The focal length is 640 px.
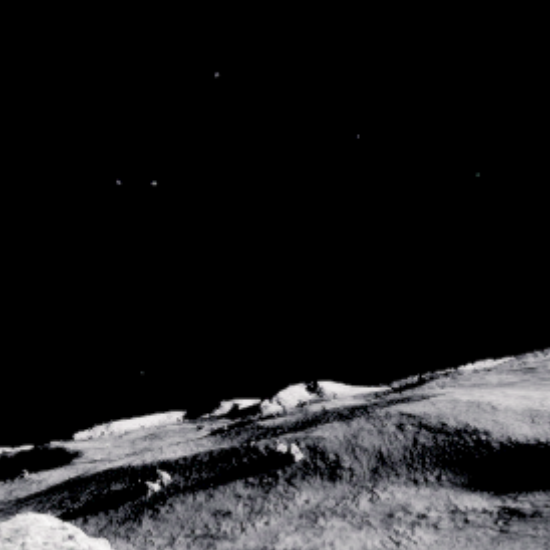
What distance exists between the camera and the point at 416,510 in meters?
71.2

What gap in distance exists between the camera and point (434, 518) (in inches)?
2625

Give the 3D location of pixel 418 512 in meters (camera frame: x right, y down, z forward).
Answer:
(16.64, 27.96, 70.17)

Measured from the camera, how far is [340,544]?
203ft

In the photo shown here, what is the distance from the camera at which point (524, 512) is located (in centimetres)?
6149

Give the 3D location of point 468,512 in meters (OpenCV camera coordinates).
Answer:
(21.37, 26.67, 66.72)

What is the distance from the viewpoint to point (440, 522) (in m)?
64.5

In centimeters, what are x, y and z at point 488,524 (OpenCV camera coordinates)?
(2125, 2523, 5994)

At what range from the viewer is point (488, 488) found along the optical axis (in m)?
76.0

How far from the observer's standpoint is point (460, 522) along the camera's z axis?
207 feet

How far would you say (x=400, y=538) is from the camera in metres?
60.8

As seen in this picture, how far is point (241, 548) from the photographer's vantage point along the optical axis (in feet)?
224

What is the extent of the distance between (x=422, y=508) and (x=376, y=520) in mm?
6277
